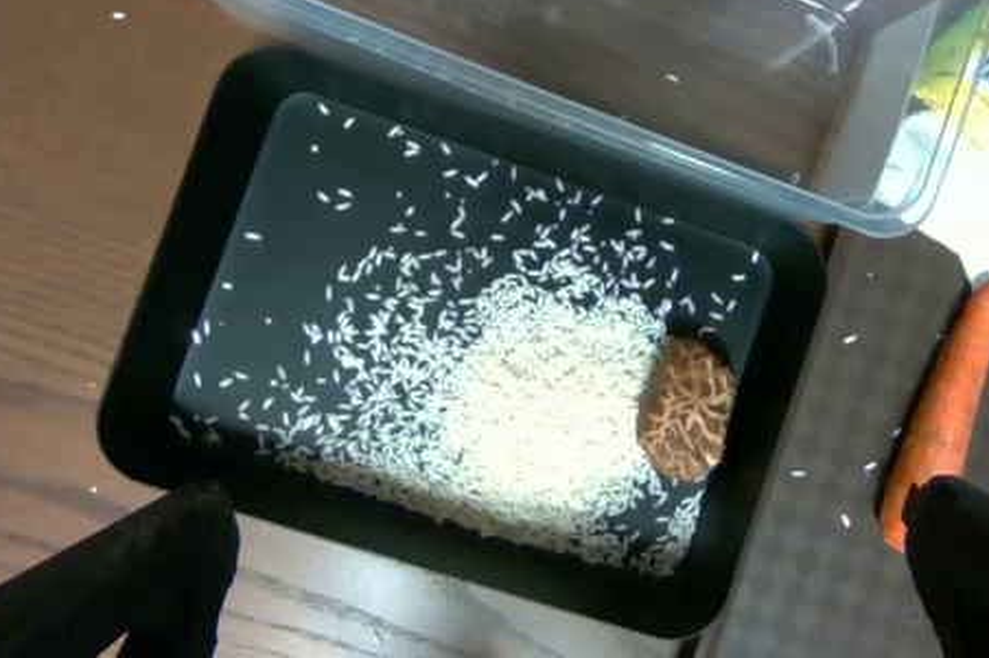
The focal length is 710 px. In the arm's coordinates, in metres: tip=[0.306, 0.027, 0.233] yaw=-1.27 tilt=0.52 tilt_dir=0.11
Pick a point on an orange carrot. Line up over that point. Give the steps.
Orange carrot: pixel (941, 427)
Where the gripper would land: (518, 362)
Offset right in the image ≈ 0.197 m
Offset up in the image ≈ -0.030 m
Image right, in the arm's axes = (cos(yaw), sin(yaw)) = (cos(-1.27), sin(-1.27)) = (0.296, -0.955)
Image up, in the arm's axes = (-sin(yaw), cos(yaw)) = (0.955, 0.296)
Move = offset right × image right + offset up × image up = 0.197 × (0.296, -0.955) + (-0.030) × (0.955, 0.296) = (0.030, -0.197) m
Target = tip + move = (0.306, 0.027) + (0.030, -0.197) = (0.336, -0.170) m
Length of the move = √(0.030² + (-0.197)²) = 0.199 m
Lined up before moving (within 0.02 m)? 0.199 ≥ 0.02, so no
